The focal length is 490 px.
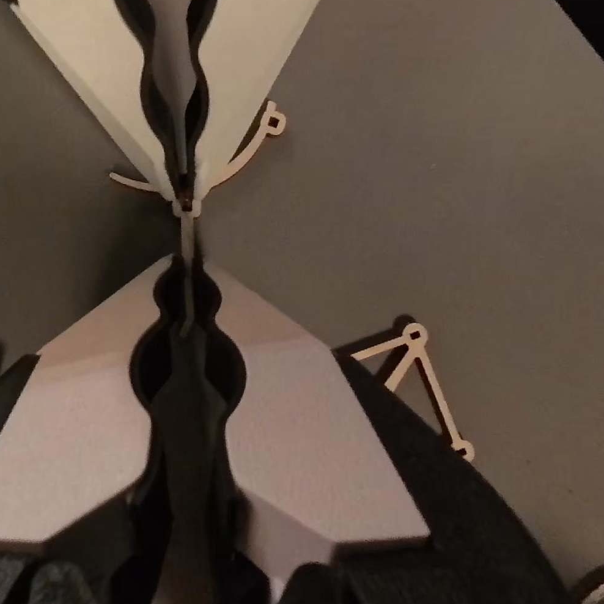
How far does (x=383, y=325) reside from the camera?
16.6 centimetres

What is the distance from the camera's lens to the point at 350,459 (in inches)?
3.09

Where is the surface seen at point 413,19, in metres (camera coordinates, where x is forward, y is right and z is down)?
(0.183, 0.034, -0.096)

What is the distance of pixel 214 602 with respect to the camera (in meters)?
0.14

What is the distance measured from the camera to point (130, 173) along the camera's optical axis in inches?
5.89

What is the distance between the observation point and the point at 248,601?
5.64 inches

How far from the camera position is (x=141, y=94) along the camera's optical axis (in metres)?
0.10

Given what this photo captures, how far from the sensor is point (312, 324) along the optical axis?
16.0cm

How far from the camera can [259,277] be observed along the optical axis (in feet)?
0.52

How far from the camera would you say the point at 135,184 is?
0.483ft
